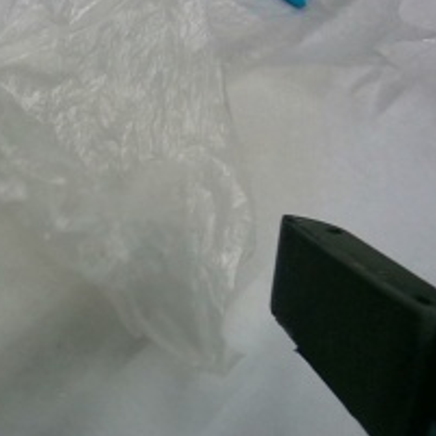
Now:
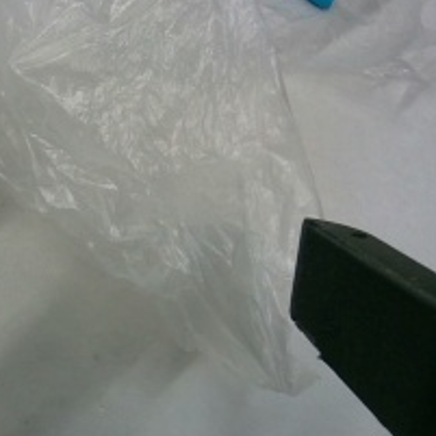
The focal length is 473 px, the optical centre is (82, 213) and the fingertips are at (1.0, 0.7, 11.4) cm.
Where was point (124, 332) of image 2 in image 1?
[83, 322]
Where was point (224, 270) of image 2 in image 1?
[164, 262]
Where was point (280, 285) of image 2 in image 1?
[214, 277]
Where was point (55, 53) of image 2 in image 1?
[15, 53]
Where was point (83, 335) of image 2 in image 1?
[45, 325]
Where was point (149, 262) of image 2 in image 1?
[98, 255]
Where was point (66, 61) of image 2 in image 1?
[25, 62]
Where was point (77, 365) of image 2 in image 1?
[40, 353]
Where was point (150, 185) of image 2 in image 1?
[99, 182]
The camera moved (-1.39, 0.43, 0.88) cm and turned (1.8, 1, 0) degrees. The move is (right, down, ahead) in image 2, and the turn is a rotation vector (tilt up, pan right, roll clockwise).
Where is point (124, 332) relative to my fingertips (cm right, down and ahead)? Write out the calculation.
Same point in image 1: (83, 322)
Lens distortion: small
Corrected for the turn = (83, 322) rotated by (-1.8, -1, 0) degrees = (75, 338)
Parallax in x = 75 − 124 = -49 px
Pixels from centre = 75 − 82 = -7 px
Depth = (focal length × move right − pixels from centre × move ahead) ÷ parallax = (473 × (-1.39) − (-7) × 0.88) ÷ (-49) = (-657.47 − (-6.16)) ÷ (-49) = -651.31 ÷ (-49) = 13.3 cm
Right of the camera = (x − centre x) × depth ÷ focal length = (124 − 82) × 13.3 ÷ 473 = 1.2 cm
Down from the camera = (y − centre y) × depth ÷ focal length = (332 − 213) × 13.3 ÷ 473 = 3.3 cm
From the fingertips = (right, down, depth) − fingertips = (1.2, 3.3, 13.3) − (1.0, 0.7, 11.4) = (0.2, 2.6, 1.9) cm
Would the fingertips close on that exact spot? no
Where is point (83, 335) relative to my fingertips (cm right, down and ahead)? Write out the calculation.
Same point in image 1: (45, 325)
Lens distortion: small
Corrected for the turn = (45, 325) rotated by (-1.8, -1, 0) degrees = (36, 341)
Parallax in x = 36 − 83 = -47 px
Pixels from centre = 36 − 82 = -46 px
Depth = (focal length × move right − pixels from centre × move ahead) ÷ parallax = (473 × (-1.39) − (-46) × 0.88) ÷ (-47) = (-657.47 − (-40.48)) ÷ (-47) = -616.99 ÷ (-47) = 13.1 cm
Right of the camera = (x − centre x) × depth ÷ focal length = (83 − 82) × 13.1 ÷ 473 = 0.0 cm
Down from the camera = (y − centre y) × depth ÷ focal length = (335 − 213) × 13.1 ÷ 473 = 3.4 cm
From the fingertips = (right, down, depth) − fingertips = (0.0, 3.4, 13.1) − (1.0, 0.7, 11.4) = (-1.0, 2.7, 1.7) cm
Would the fingertips close on that exact spot? no
